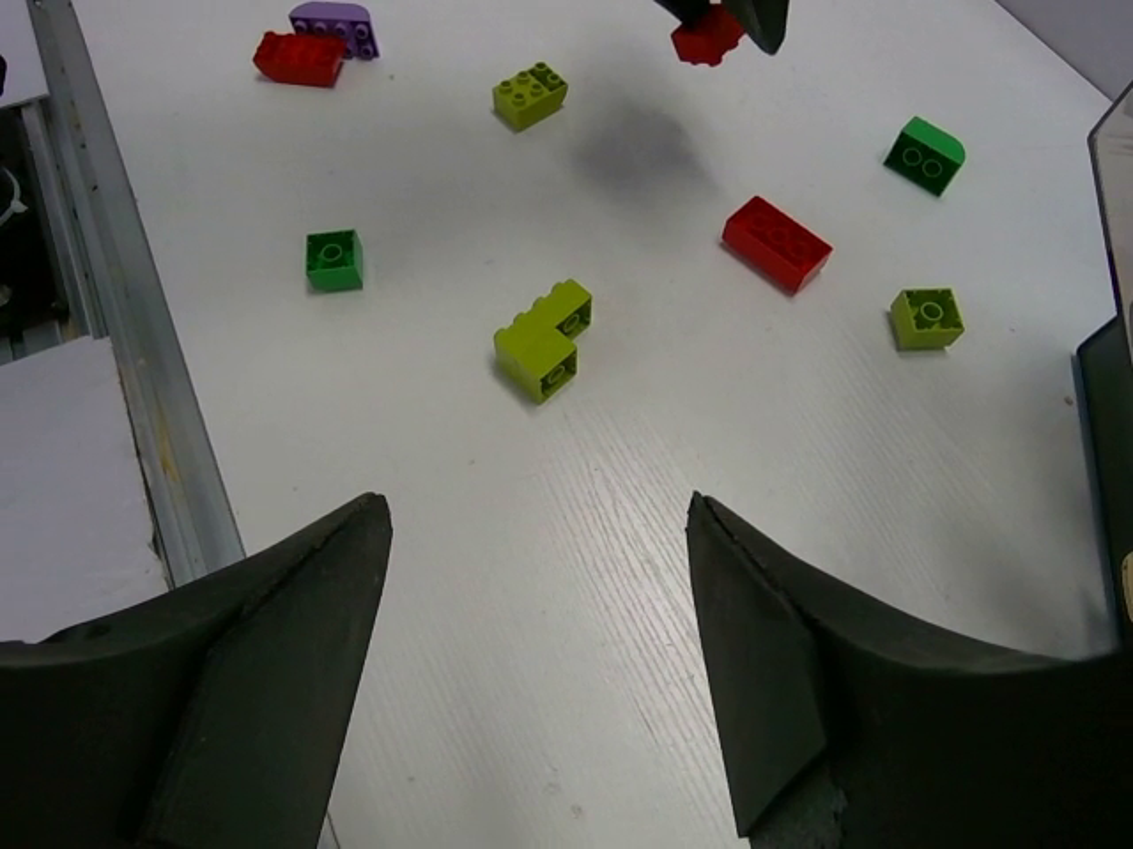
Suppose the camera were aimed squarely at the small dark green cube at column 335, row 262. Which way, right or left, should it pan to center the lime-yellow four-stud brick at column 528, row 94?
right
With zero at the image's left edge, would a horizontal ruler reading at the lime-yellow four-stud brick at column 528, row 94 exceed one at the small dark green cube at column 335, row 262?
yes
